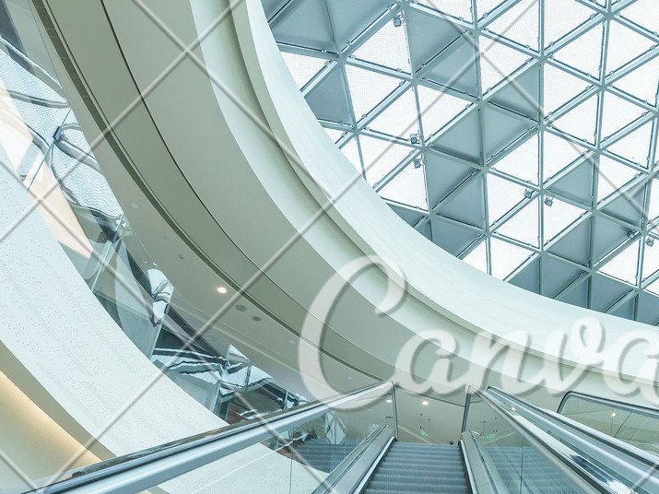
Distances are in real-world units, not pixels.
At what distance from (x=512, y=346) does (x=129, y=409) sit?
11.6 meters

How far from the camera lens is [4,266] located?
8097mm

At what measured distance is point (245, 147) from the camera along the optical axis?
453 inches

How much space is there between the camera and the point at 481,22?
60.4ft

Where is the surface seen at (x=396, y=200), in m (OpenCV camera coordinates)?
(2.13, -1.36, 22.97)

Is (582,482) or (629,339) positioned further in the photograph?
(629,339)

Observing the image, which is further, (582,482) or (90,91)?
(90,91)

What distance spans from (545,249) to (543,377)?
5551mm

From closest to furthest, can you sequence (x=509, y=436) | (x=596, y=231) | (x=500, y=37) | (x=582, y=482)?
1. (x=582, y=482)
2. (x=509, y=436)
3. (x=500, y=37)
4. (x=596, y=231)

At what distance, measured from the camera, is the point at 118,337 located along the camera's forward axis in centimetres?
1060

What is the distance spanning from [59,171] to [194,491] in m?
6.76

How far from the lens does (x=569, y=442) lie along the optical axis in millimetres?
4312

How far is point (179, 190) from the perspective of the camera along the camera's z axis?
12.6 metres

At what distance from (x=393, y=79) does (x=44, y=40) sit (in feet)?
37.0

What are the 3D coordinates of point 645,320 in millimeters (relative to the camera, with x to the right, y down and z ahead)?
(11687, 2636, 25868)

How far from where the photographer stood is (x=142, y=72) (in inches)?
397

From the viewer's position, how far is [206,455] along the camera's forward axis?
11.2 feet

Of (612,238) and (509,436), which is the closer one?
(509,436)

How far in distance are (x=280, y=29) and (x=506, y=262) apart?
10678 millimetres

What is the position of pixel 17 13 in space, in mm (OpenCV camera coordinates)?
(-3068, -2321, 8851)

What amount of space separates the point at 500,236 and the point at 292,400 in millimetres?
9805

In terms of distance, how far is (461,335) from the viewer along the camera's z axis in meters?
18.5

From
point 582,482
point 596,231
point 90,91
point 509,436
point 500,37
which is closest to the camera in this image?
point 582,482
